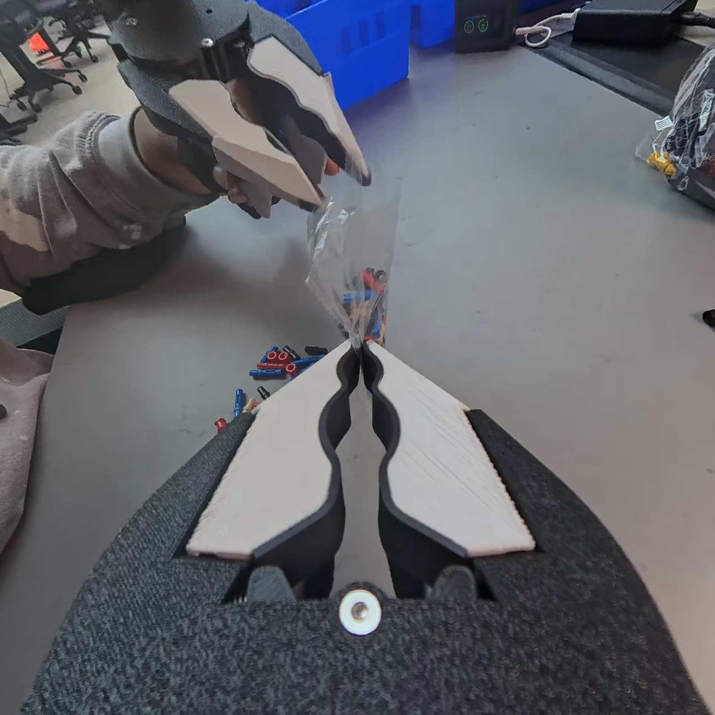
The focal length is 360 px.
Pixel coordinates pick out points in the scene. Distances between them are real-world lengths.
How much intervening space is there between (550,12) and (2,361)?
0.772 meters

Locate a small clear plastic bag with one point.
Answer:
(355,249)

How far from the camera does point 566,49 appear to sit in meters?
0.457

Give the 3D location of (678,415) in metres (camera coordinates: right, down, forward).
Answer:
(0.165, 0.031, 0.182)

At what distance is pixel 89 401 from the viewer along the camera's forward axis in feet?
0.909

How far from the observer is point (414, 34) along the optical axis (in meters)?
0.553

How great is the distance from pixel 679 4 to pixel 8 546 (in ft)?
2.481

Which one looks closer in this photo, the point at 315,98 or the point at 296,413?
the point at 296,413

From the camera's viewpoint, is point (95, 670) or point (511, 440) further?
point (511, 440)

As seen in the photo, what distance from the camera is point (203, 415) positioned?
24.7cm

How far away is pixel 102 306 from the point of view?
1.138 ft

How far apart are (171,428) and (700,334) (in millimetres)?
332

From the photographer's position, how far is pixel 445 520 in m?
0.066

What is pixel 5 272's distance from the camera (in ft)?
1.152

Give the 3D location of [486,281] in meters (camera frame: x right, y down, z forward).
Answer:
(0.093, -0.052, 0.265)

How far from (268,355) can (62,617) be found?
0.181 m

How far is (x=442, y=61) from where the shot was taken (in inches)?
20.34
